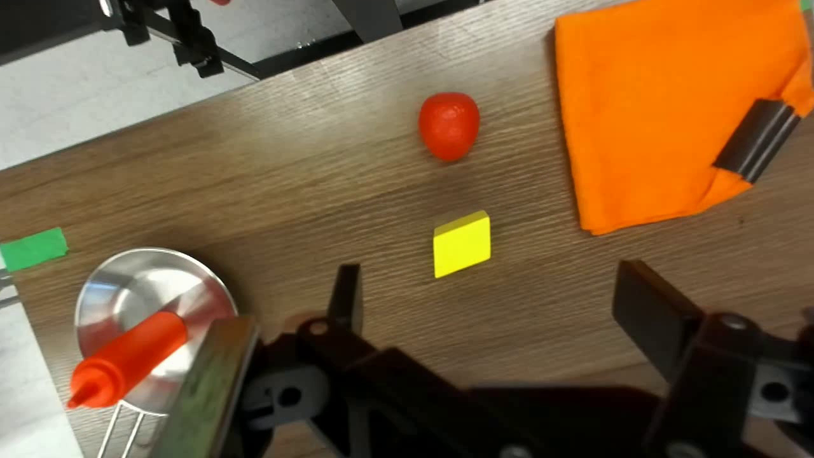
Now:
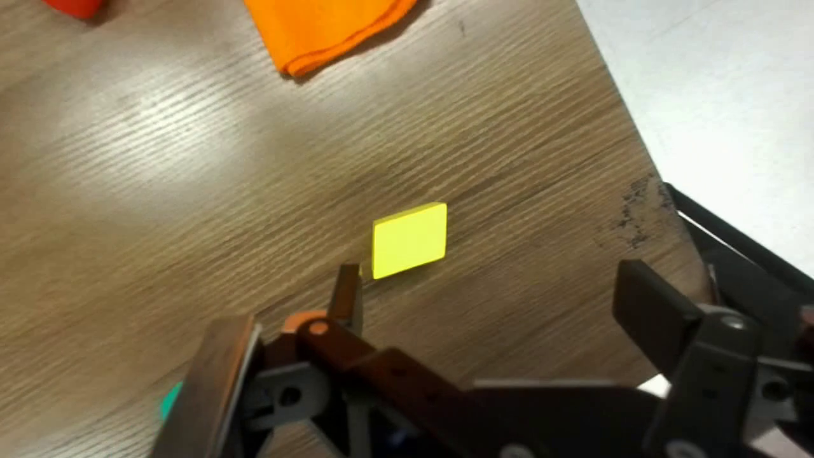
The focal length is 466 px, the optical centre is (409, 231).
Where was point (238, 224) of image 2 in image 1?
[517, 330]
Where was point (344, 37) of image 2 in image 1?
[645, 216]
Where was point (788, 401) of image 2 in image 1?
on the gripper
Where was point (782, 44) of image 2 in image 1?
out of view
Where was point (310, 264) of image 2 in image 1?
[563, 372]
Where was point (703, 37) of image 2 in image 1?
out of view
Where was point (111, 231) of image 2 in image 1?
[426, 312]
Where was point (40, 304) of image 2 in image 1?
hidden
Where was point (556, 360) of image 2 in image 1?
out of view
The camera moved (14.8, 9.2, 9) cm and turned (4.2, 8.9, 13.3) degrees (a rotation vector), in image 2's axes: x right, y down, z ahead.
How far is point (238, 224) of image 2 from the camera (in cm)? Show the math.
In image 1: (517, 330)
Lens distortion: small
Corrected for the turn = (517, 330) rotated by (-4.2, -8.9, -13.3) degrees = (468, 344)
Shift in x = 468 - 238 = 230 px
Pixels from centre = 468 - 409 = 59 px
Depth = (focal length * move right - pixels from centre * move ahead) / shift = (466 * 14.8 - 59 * 9) / 230 = (6896.8 - 531) / 230 = 6365.8 / 230 = 27.7 cm
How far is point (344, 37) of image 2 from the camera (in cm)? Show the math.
In image 1: (645, 216)
Lens distortion: small
Corrected for the turn = (645, 216) rotated by (-4.2, -8.9, -13.3) degrees = (555, 207)
Shift in x = 555 - 344 = 211 px
Pixels from centre = 555 - 409 = 146 px
Depth = (focal length * move right - pixels from centre * move ahead) / shift = (466 * 14.8 - 146 * 9) / 211 = (6896.8 - 1314) / 211 = 5582.8 / 211 = 26.5 cm
